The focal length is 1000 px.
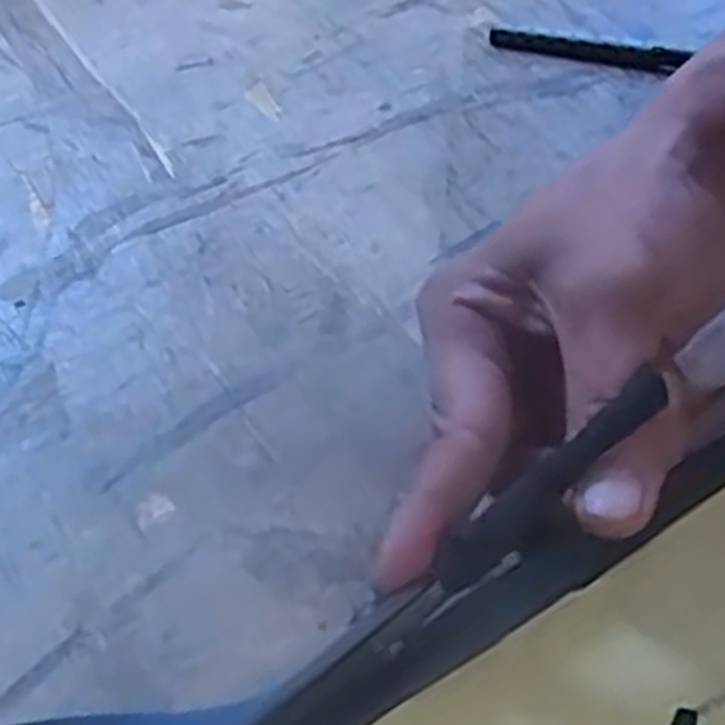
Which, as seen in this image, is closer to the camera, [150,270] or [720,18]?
[150,270]

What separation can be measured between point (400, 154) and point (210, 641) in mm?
227

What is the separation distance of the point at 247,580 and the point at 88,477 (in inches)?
2.50

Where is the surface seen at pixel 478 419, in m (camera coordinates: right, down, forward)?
(0.032, 0.014, 0.280)

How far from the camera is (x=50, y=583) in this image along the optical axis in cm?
30.6

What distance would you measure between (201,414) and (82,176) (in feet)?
0.46

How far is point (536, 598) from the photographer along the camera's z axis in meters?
0.29

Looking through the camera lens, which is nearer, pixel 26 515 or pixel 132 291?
pixel 26 515

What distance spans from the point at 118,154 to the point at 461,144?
5.97 inches

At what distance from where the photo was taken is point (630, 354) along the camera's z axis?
0.839 ft

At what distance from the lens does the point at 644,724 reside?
0.28m

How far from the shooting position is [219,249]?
0.39 metres

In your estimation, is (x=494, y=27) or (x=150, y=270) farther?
(x=494, y=27)

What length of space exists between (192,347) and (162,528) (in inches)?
2.80

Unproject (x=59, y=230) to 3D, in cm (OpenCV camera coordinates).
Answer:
(-12.3, -5.4, 40.0)

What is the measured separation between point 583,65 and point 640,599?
277 mm

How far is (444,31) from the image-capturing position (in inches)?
19.56

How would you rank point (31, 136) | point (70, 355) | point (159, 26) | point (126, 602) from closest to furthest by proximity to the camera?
1. point (126, 602)
2. point (70, 355)
3. point (31, 136)
4. point (159, 26)

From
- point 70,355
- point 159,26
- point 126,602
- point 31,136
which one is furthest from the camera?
point 159,26

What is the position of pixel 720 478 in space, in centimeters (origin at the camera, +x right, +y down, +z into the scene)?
(11.1, 3.5, 32.4)

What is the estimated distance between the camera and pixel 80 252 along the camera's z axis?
39.2 centimetres

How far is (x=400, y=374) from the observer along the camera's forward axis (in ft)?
1.16

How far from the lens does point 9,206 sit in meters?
0.41
